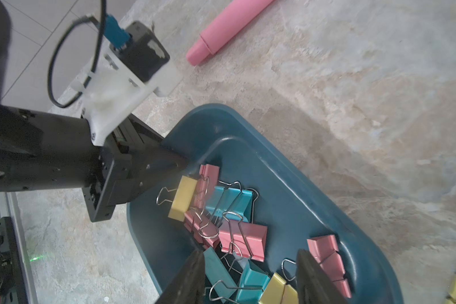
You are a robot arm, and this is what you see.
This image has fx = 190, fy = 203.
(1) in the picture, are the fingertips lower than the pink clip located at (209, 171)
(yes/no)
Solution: yes
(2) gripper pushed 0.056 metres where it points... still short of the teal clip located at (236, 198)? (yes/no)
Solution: yes
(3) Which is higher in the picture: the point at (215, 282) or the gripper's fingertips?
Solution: the gripper's fingertips
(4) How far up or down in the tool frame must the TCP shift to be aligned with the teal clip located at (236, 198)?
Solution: 0.061 metres down
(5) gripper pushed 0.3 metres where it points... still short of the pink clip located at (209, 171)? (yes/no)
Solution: no
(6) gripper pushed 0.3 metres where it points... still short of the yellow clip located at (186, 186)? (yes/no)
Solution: no
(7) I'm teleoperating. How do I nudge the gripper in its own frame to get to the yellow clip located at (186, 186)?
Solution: 0.083 metres to the left, then 0.063 metres down, then 0.137 metres forward
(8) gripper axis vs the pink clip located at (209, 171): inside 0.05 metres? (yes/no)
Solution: no
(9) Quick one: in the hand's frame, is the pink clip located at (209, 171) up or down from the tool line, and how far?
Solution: 0.045 metres down
